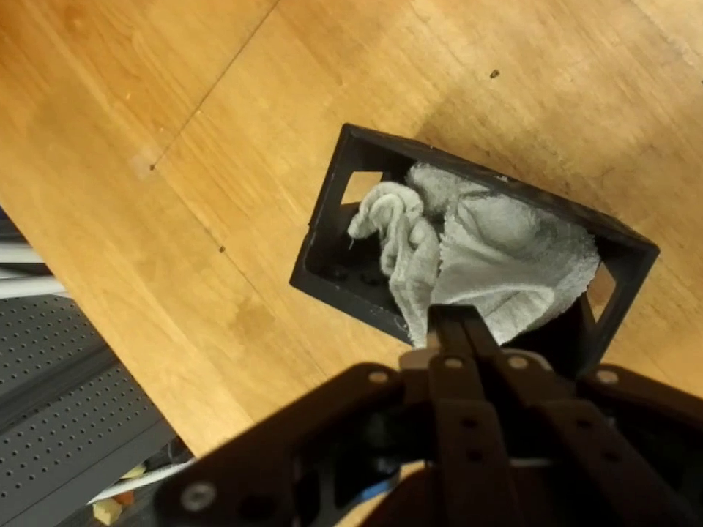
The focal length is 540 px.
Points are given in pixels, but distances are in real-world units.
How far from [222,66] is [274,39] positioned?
0.145 ft

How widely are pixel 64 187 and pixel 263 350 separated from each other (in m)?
0.223

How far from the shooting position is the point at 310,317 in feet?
1.306

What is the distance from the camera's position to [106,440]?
1059 millimetres

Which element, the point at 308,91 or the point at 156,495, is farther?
the point at 308,91

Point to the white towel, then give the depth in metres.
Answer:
(507, 241), 0.238 metres

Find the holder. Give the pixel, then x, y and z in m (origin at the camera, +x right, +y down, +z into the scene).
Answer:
(354, 304), at (0.001, 0.019, 0.245)

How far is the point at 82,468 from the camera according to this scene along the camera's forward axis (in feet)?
3.273

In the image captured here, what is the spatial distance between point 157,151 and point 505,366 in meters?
0.367

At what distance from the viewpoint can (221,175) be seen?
15.90 inches

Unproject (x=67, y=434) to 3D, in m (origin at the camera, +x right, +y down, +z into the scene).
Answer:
(-0.528, 0.318, 1.002)

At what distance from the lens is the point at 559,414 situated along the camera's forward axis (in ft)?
0.324

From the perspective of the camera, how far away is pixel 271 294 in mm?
407

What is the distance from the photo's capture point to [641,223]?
314 mm

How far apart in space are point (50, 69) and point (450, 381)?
0.460 metres

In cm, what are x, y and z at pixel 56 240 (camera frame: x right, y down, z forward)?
(-25.8, -2.0, 47.1)

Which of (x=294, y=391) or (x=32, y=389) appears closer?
(x=294, y=391)

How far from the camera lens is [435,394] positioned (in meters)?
0.110

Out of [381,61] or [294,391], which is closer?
[381,61]
